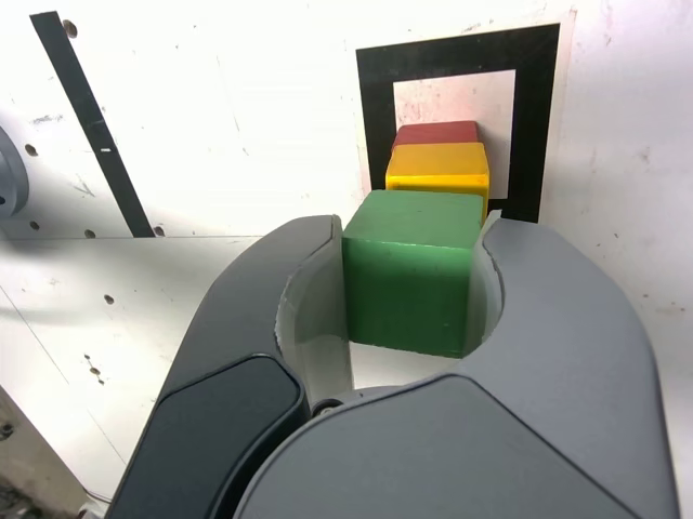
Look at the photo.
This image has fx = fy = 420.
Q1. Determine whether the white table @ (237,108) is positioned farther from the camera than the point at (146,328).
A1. No.

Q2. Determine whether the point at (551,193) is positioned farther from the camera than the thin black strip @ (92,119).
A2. No.

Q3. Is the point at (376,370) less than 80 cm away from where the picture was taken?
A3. Yes.

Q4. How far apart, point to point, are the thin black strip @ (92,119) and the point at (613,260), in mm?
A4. About 340 mm.

